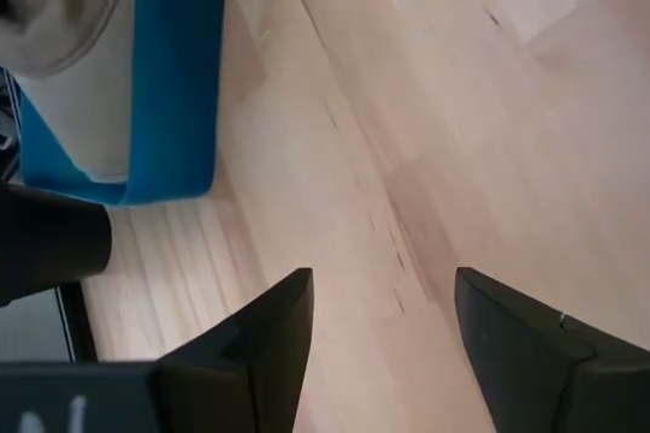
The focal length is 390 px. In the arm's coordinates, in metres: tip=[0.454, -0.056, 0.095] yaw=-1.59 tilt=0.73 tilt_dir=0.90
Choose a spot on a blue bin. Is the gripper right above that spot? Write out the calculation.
Blue bin: pixel (177, 24)
Spot straight below the gripper: (491, 270)
Error right in the image ≈ -0.188 m
Error up in the image ≈ 0.164 m
Image right, in the arm's axes = (cos(yaw), sin(yaw)) = (cos(-1.59), sin(-1.59)) = (-0.019, -1.000)
Image up, in the arm's axes = (-sin(yaw), cos(yaw)) = (1.000, -0.019)
Move = error right × image right + error up × image up = -0.188 × (-0.019, -1.000) + 0.164 × (1.000, -0.019) = (0.168, 0.185) m
Target = tip + move = (0.454, -0.056) + (0.168, 0.185) = (0.622, 0.129) m
Length of the move = √(0.168² + 0.185²) = 0.250 m
Lined up (within 0.02 m)? 0.250 ≥ 0.02, so no
